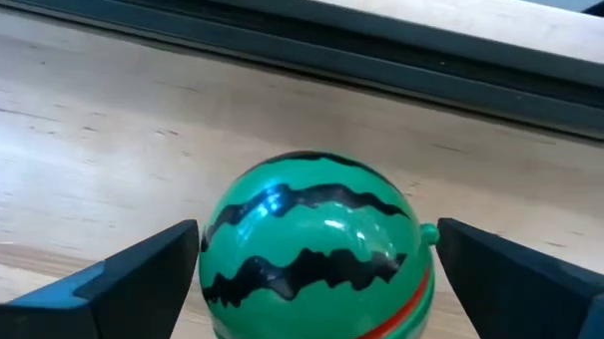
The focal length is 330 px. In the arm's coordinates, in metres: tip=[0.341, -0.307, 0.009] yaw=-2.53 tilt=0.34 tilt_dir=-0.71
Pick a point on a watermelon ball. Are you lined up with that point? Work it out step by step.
Watermelon ball: at (316, 259)
Where the gripper would land: (320, 233)
Offset right in the picture ≈ -0.001 m
Offset up in the picture ≈ 0.003 m
Picture right, in the arm's axes = (cos(yaw), sin(yaw)) = (cos(-2.53), sin(-2.53)) = (-0.819, -0.574)
Picture up, in the arm's axes = (-sin(yaw), cos(yaw)) = (0.574, -0.819)
Move = offset right × picture right + offset up × picture up = -0.001 × (-0.819, -0.574) + 0.003 × (0.574, -0.819) = (0.003, -0.002) m
Goal = tip + move = (0.341, -0.307) + (0.003, -0.002) = (0.344, -0.309) m
Distance to move = √(0.003² + (-0.002)²) = 0.004 m
Lined up (within 0.02 m)? 0.004 < 0.02, so yes
